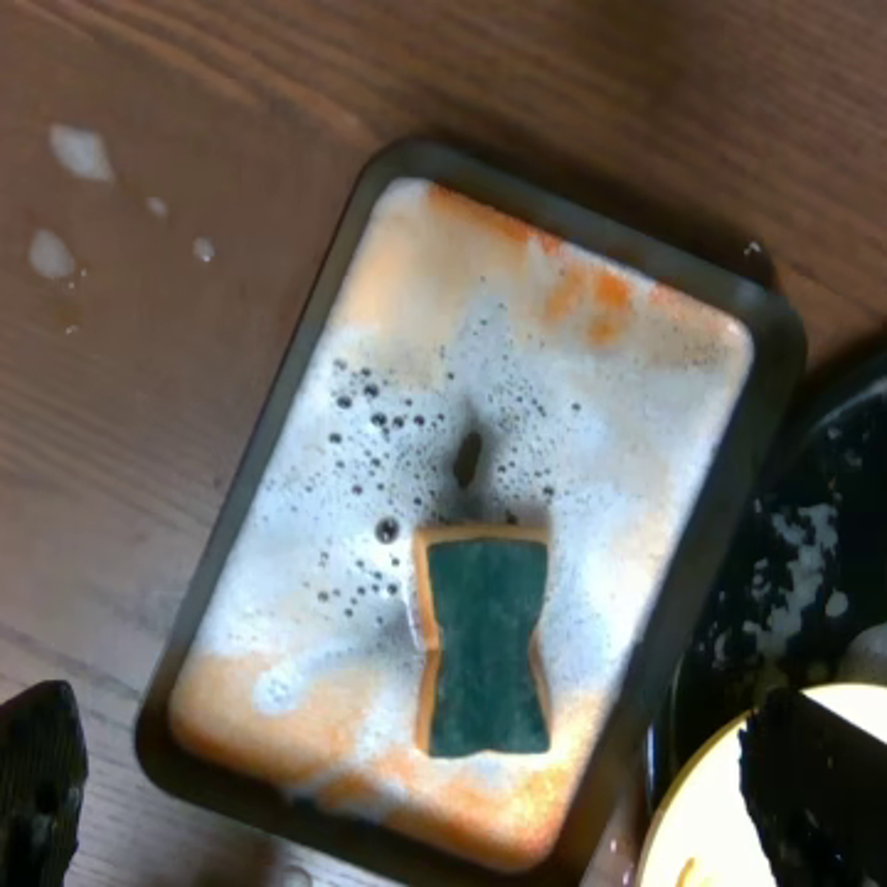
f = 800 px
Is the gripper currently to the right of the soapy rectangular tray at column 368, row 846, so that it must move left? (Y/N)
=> Y
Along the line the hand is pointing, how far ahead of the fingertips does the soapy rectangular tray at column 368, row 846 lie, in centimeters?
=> approx. 15.9 cm
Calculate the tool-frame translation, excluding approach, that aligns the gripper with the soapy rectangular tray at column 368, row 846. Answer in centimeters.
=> 1.9 cm to the left / 23.1 cm down
